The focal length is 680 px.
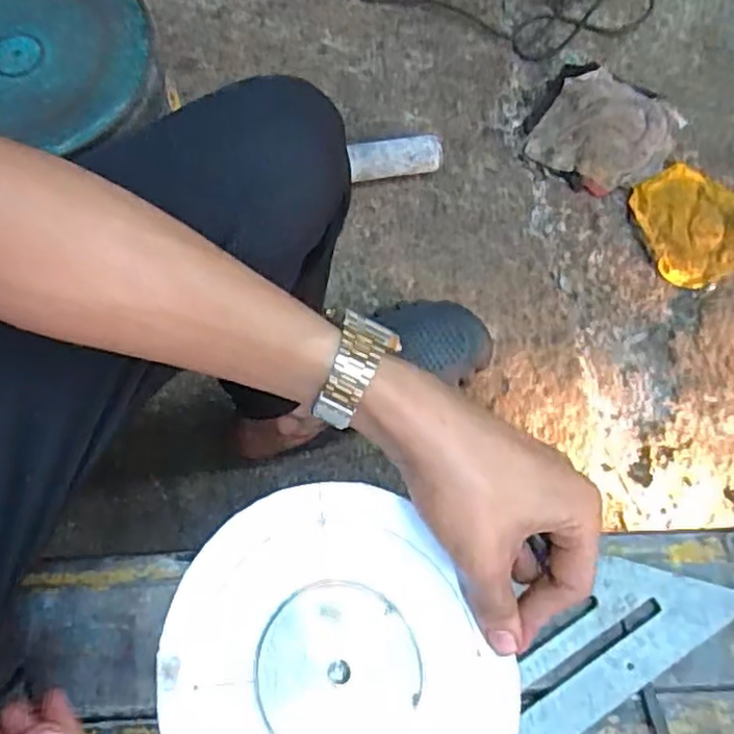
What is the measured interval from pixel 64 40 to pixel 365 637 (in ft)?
1.812

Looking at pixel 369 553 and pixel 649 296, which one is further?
pixel 649 296

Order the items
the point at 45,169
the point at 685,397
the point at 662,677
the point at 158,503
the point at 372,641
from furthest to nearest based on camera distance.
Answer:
the point at 685,397
the point at 158,503
the point at 662,677
the point at 372,641
the point at 45,169

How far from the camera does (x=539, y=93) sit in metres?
1.004

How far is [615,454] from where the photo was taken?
891mm

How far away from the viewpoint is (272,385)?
0.305 meters

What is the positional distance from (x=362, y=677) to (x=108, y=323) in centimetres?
19.8

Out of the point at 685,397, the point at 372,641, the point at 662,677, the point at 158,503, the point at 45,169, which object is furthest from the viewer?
the point at 685,397

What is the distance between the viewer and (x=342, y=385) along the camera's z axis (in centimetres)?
29.1

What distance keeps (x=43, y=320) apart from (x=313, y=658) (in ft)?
0.645

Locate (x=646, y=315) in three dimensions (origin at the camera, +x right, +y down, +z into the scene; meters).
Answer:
(0.357, -0.077, 0.943)

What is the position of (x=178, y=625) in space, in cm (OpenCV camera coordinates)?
(-9.1, 11.8, 32.5)

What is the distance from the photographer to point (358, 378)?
290mm

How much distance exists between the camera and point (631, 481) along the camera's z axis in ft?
2.917

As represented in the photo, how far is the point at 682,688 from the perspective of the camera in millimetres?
508

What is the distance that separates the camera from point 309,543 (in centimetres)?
34.0

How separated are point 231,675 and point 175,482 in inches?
19.08

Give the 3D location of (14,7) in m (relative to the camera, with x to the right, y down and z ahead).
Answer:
(-0.332, -0.337, 0.561)

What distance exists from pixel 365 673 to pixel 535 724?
0.209m

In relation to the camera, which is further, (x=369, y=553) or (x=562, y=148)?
(x=562, y=148)

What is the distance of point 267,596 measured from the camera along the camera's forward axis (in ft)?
1.086

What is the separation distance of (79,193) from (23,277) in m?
0.043

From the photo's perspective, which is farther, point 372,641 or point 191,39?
point 191,39
